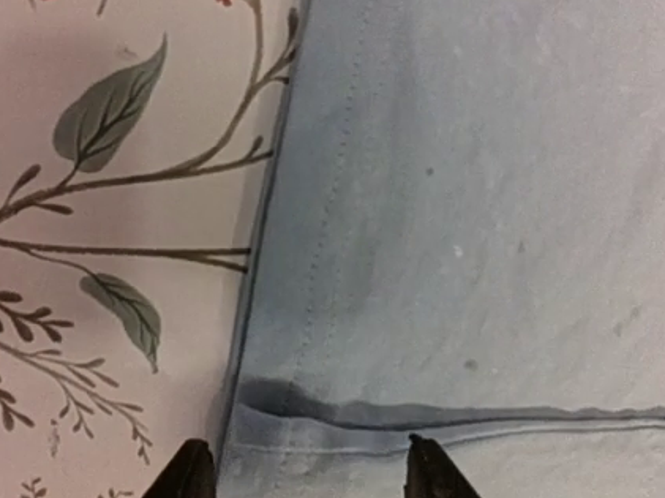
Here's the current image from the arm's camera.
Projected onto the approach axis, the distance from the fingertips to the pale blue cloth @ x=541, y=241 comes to 0.060 meters.
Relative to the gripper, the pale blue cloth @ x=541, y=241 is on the right.
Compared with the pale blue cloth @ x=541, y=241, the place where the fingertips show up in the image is lower.
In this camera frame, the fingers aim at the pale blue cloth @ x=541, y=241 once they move up.
